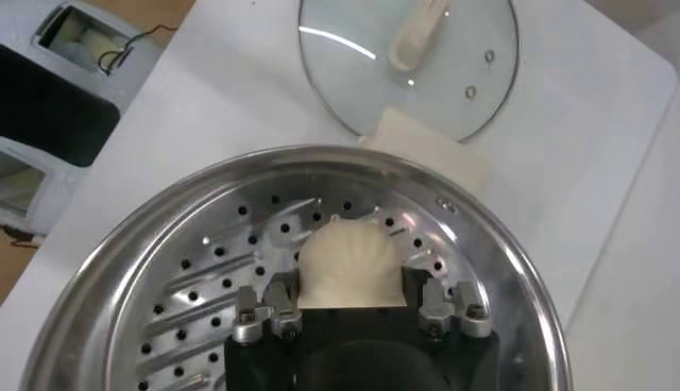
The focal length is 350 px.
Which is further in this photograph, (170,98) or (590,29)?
(590,29)

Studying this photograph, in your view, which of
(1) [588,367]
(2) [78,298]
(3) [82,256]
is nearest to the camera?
(2) [78,298]

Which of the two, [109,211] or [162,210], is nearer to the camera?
[162,210]

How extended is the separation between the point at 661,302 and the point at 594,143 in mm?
237

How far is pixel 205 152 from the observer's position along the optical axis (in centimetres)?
39.2

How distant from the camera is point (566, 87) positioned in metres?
0.465

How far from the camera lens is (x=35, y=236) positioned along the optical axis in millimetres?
860

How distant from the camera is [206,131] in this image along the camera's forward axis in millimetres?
392

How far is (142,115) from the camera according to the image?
381 mm

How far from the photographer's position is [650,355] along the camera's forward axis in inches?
18.57

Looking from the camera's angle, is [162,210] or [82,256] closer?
[162,210]

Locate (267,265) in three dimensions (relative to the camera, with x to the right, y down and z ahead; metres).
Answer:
(-0.058, 0.049, 0.271)

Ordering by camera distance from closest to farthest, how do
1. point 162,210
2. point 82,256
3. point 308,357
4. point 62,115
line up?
point 308,357
point 162,210
point 82,256
point 62,115

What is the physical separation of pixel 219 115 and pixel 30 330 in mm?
299

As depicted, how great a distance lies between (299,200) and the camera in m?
0.269

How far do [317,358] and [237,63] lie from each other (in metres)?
0.359

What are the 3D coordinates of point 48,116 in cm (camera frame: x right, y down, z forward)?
(-62.5, -18.1, 73.6)

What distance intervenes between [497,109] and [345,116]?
0.199 metres

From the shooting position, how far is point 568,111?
18.34 inches

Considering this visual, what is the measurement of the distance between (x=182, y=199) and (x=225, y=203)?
41mm

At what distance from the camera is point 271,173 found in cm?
24.3

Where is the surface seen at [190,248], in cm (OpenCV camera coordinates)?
(-11.3, 3.5, 26.0)

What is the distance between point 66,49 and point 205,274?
97.7cm
